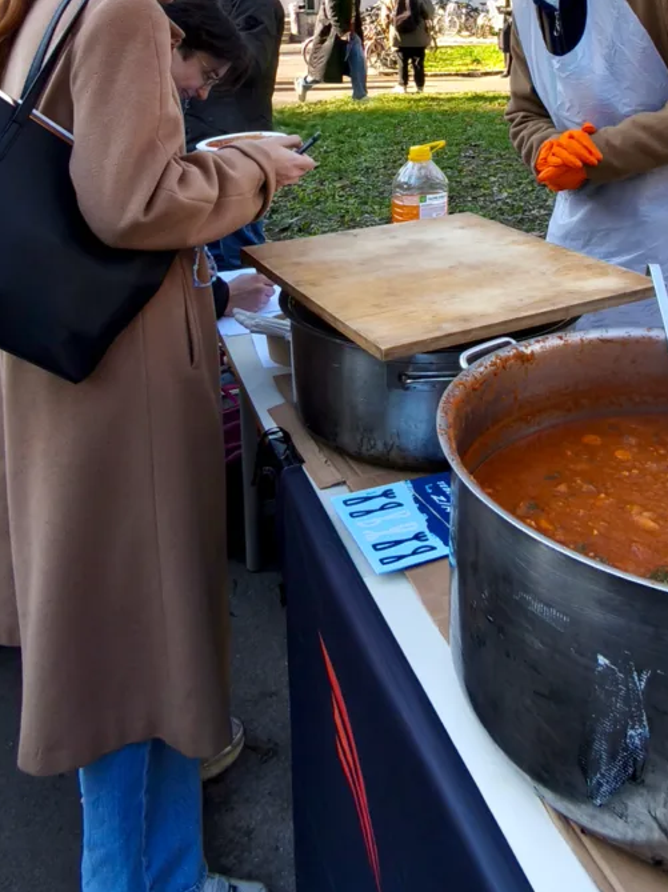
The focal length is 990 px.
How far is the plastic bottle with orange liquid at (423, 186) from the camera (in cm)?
237.7
